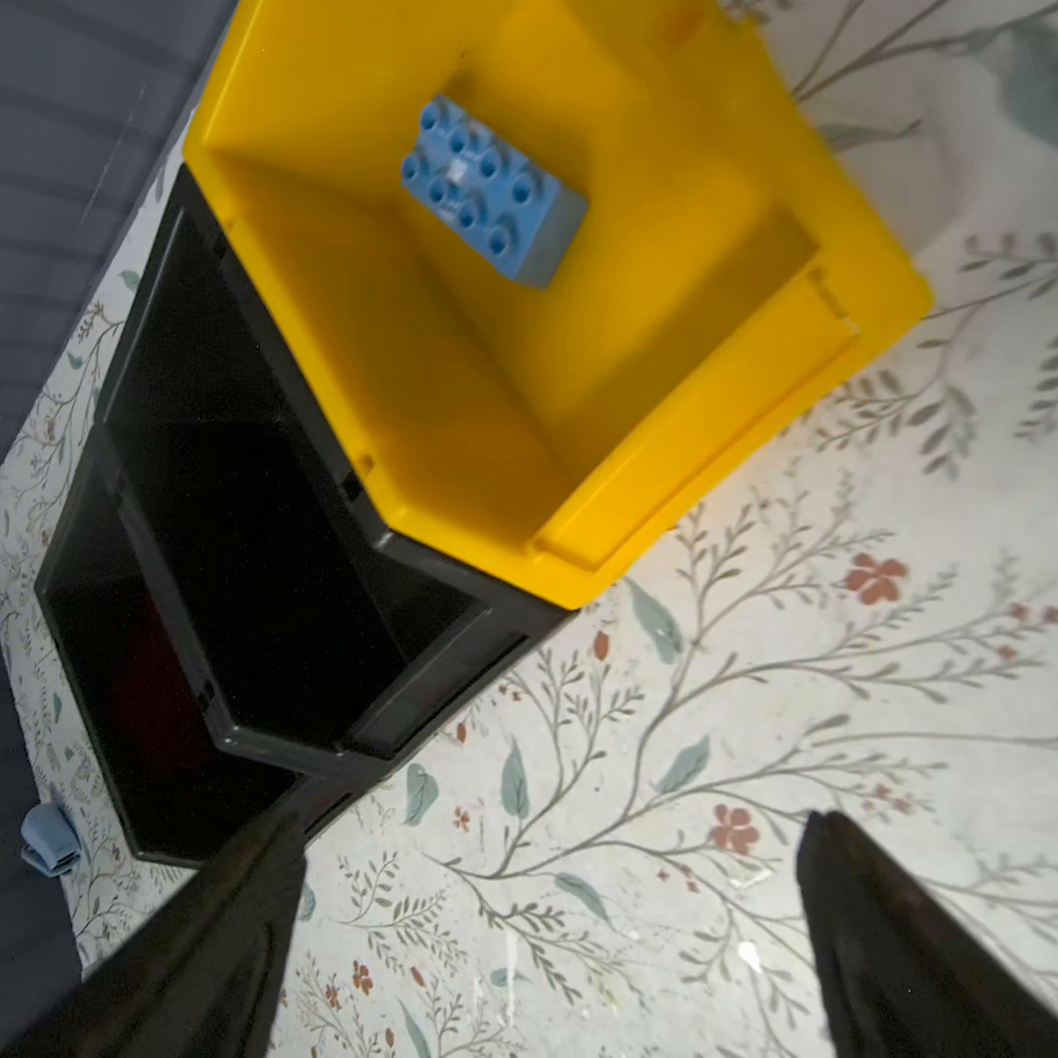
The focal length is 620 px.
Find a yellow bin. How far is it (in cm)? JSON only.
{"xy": [538, 418], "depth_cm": 22.3}
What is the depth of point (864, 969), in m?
0.08
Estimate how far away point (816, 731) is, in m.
0.18
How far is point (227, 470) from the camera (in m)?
0.28
